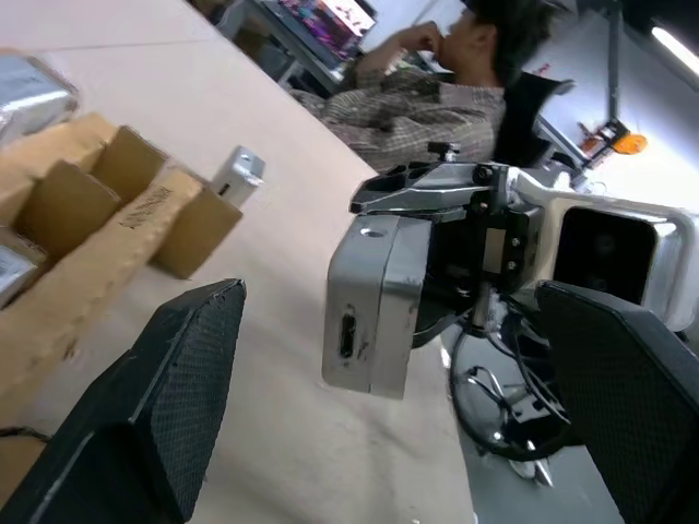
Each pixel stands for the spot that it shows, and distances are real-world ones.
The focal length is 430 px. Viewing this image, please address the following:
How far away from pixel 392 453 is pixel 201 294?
0.201 m

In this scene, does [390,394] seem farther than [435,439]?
No

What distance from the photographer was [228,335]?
95mm

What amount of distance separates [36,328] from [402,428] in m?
0.215

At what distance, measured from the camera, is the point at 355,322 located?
0.104m

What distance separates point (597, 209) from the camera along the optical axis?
0.157 metres

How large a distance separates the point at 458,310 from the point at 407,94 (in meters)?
0.855

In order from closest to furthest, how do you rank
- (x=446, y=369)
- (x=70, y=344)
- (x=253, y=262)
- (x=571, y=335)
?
(x=571, y=335)
(x=70, y=344)
(x=253, y=262)
(x=446, y=369)

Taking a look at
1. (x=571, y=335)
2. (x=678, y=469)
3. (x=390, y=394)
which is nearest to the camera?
(x=678, y=469)

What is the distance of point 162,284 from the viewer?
21.6cm

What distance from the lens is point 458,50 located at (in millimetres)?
939

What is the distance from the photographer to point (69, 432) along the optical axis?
56 millimetres

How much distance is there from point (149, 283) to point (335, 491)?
13.4 centimetres

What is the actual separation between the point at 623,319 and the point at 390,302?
46 millimetres

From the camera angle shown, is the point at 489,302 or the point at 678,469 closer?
the point at 678,469

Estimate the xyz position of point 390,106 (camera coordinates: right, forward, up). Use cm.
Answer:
(8.8, 92.6, 33.8)

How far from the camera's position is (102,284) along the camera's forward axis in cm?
14.2

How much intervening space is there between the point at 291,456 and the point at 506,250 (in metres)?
0.132

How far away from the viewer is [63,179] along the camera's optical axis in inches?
6.20

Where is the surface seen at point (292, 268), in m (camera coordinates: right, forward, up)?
(-0.041, 0.310, -0.003)

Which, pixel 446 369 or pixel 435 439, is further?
pixel 446 369

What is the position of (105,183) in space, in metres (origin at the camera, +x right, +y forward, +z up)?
(-0.117, 0.205, 0.038)

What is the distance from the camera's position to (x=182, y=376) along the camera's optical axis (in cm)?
6.8
